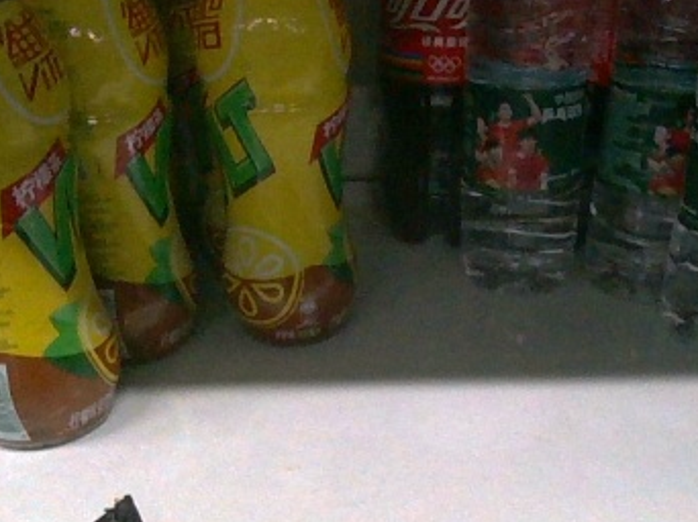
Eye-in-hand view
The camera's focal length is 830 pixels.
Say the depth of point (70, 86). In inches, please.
13 inches.

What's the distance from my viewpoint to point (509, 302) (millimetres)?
447 millimetres.

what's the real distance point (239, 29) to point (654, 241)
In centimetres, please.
23 centimetres.

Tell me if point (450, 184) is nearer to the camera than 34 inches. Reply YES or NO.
YES.

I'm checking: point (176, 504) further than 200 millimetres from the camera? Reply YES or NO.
YES.

